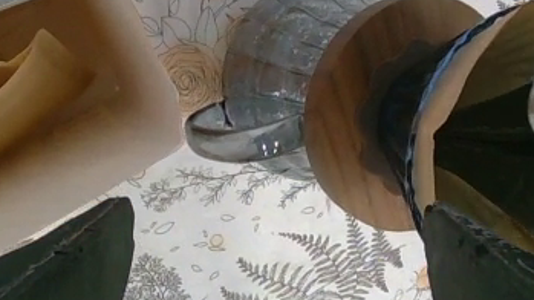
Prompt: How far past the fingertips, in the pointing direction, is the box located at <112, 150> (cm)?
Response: That'd be 3.8 cm.

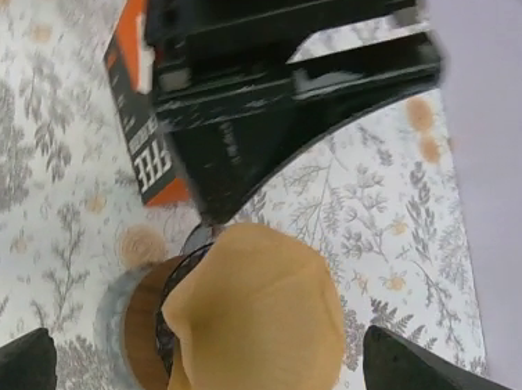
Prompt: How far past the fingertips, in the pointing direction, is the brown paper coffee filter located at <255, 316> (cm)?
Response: That'd be 10.1 cm.

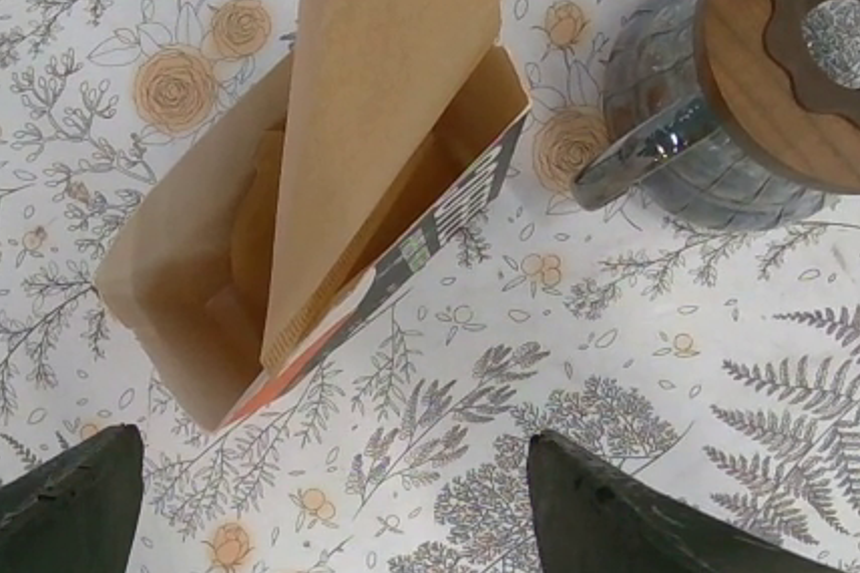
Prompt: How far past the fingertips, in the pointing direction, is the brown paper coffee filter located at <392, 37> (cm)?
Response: That'd be 5.8 cm.

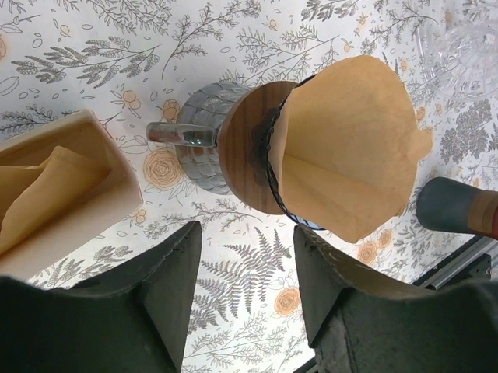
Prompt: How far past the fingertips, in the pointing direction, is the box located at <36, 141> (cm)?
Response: That'd be 3.9 cm.

